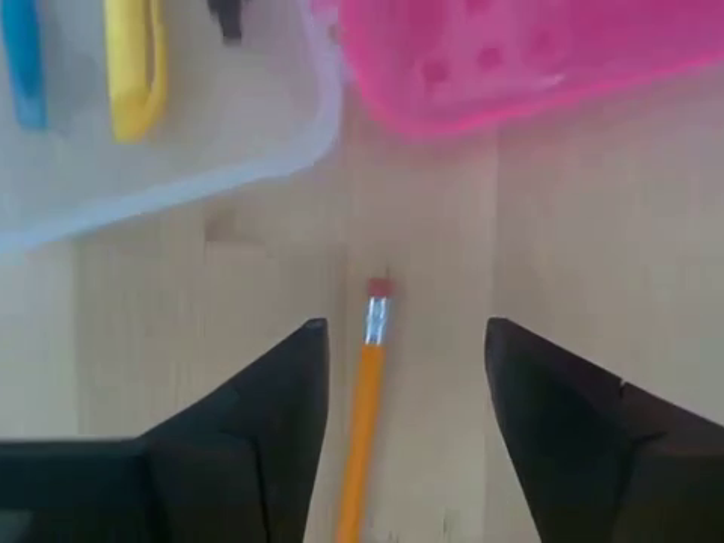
Query: If one arm comes in from the left edge of the photo and another from the right, which arm is farther from the supply box located at [106, 144], left or right?
Result: Right
Query: To carry something from the blue pen located at [21, 64] over to the yellow pen located at [133, 64], which direction in the camera image does the arm travel, left or right?
Result: Right
Query: If the yellow pen located at [133, 64] were moved to the opposite side of the gripper, would it then be to the right of the gripper from the camera's view?
Result: Yes
Query: To move the supply box located at [106, 144] away from the middle of the image, do I slide it right or left?
Result: Left
